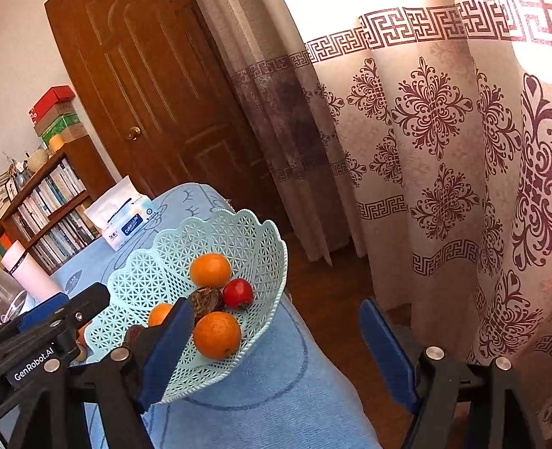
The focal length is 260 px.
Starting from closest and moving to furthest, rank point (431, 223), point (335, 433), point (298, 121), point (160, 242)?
point (335, 433), point (160, 242), point (431, 223), point (298, 121)

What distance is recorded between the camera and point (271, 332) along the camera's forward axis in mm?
205

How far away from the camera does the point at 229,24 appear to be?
67.0cm

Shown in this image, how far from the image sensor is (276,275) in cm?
20.8

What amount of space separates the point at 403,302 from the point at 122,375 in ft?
2.897

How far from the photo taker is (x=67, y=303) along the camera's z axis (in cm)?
11.5

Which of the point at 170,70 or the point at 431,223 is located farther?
the point at 170,70

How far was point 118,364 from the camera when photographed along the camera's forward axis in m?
0.062

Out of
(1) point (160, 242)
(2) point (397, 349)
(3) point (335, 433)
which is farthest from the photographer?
(1) point (160, 242)

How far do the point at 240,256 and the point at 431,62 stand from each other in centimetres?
34.8

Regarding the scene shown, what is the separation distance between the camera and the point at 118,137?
114.1cm

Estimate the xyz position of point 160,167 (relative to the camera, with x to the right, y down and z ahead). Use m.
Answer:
(-0.617, -0.308, 1.272)

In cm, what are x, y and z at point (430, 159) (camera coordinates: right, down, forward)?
(21.5, -9.3, 30.8)

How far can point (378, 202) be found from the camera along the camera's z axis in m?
0.603

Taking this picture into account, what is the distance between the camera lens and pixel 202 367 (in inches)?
7.48

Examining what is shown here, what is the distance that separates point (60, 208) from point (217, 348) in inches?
57.47

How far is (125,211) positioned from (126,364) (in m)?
0.479

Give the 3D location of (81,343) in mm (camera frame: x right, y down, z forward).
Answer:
(-252, 152, 241)

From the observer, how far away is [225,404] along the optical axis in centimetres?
15.5

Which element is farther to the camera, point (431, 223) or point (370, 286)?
point (370, 286)

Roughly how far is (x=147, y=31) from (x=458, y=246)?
1486mm

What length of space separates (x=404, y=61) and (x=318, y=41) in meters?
0.242

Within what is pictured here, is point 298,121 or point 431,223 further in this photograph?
point 298,121
